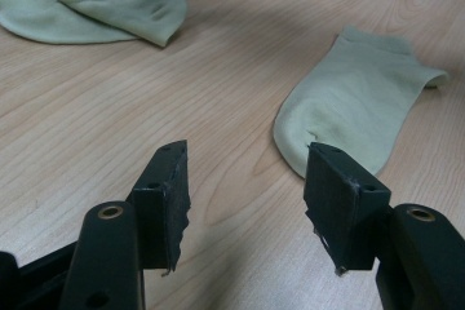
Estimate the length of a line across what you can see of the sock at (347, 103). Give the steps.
True size ~ 7.4 cm
Edges: (309, 75), (394, 139)
Apparent size = sqrt((394 - 309)**2 + (139 - 75)**2) = 106 px
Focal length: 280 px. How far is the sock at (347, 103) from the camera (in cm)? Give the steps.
Depth = focal length * true size / apparent size = 280 * 7.4 / 106 = 19.5 cm
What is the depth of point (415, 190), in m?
0.166
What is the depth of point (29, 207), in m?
0.123
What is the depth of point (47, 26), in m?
0.185
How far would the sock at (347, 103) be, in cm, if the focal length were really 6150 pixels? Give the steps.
Depth = focal length * true size / apparent size = 6150 * 7.4 / 106 = 429.3 cm
